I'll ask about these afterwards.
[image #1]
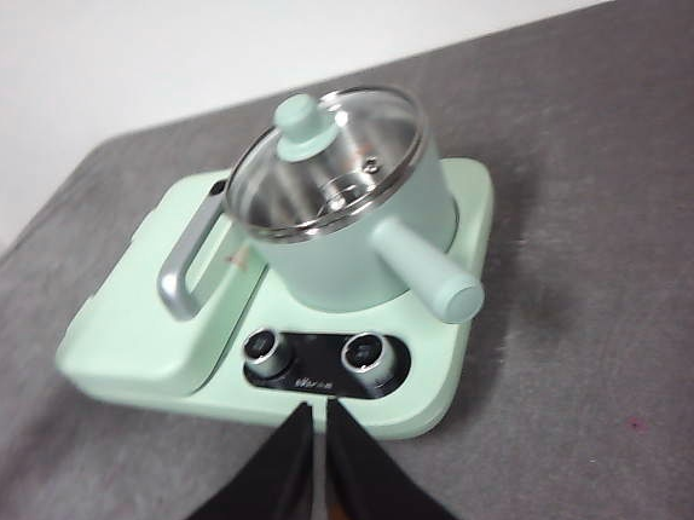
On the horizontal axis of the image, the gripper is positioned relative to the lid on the left.
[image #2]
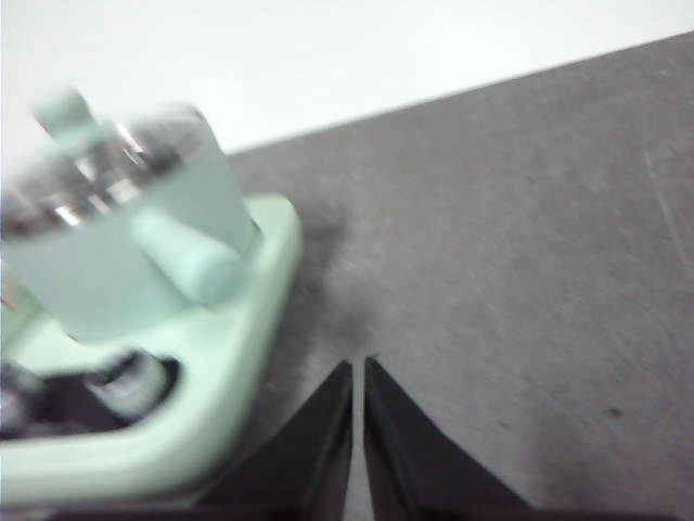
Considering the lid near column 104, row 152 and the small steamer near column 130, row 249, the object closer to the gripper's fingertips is the small steamer.
